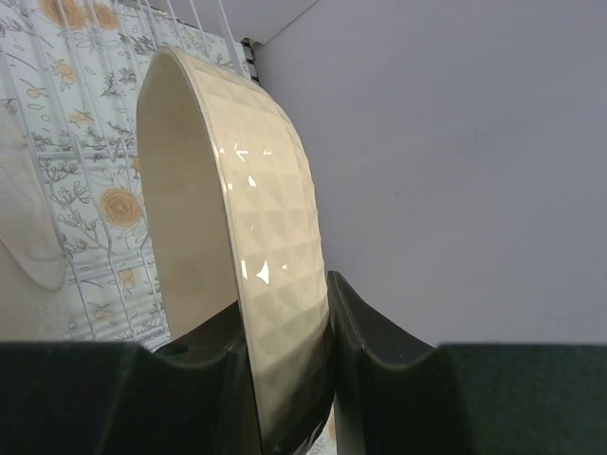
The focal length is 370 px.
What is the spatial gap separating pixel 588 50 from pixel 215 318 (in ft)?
1.482

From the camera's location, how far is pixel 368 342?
7.9 centimetres

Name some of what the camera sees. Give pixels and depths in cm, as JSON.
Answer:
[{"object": "cream dish", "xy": [256, 218], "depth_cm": 8.2}]

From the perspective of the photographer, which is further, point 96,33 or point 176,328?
point 96,33

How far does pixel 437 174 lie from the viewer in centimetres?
46.1

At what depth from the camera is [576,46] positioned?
1.209 feet

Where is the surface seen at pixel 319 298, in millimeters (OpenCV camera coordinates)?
(4, 17, 98)

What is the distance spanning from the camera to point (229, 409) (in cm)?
6.3

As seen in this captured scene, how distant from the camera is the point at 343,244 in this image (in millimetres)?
552

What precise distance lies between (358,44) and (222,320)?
1.664 ft

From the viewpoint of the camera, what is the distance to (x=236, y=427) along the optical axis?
0.069 metres

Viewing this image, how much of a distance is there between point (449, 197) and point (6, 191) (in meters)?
0.446

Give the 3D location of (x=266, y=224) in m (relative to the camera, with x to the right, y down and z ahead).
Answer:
(-0.009, -0.002, 0.084)

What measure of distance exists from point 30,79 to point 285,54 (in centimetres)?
36.2

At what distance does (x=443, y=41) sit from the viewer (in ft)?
1.447

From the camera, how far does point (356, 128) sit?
1.711 ft

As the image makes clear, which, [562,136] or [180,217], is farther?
[562,136]

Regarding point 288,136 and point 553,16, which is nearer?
point 288,136
